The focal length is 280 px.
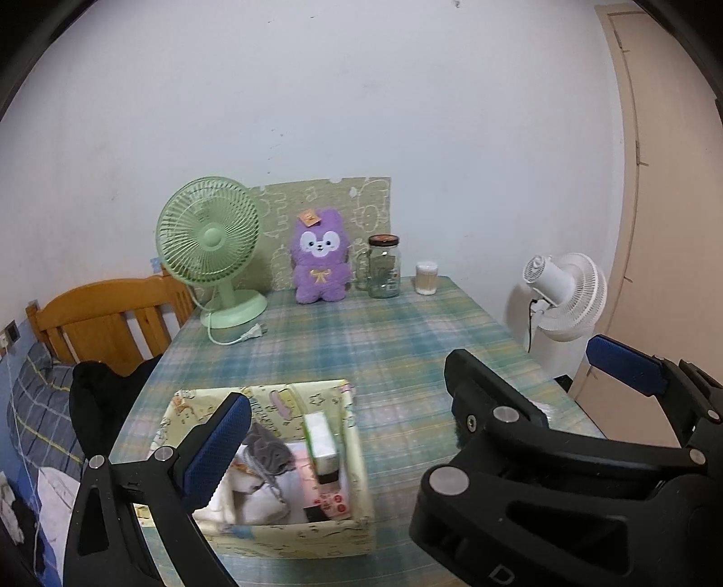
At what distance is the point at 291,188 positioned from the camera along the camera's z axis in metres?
0.613

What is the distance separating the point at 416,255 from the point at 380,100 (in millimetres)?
437

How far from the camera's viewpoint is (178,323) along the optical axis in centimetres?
67.0

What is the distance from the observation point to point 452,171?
2.145 feet

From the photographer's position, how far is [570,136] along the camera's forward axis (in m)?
0.622

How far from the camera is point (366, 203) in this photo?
66.5 centimetres

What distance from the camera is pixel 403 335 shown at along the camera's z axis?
51.8cm

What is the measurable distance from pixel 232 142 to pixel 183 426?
0.627 m

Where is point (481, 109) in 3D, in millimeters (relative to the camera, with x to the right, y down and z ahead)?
(329, -580, 572)

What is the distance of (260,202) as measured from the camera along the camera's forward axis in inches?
24.17

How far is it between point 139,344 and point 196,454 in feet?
3.072

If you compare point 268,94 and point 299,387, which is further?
point 268,94

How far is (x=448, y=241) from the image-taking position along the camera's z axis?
2.459ft

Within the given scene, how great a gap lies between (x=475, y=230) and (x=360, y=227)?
339 mm

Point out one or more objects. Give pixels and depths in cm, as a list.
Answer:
- green-and-white carton (320, 440): 21.6 cm
- grey crumpled cloth (267, 452): 23.6 cm
- plaid tablecloth (407, 361): 44.8 cm
- pink packet (328, 495): 23.4 cm

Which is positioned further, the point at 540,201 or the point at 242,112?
the point at 540,201

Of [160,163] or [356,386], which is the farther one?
[160,163]

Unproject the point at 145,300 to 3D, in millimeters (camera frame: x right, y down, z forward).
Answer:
(-635, -44, 622)
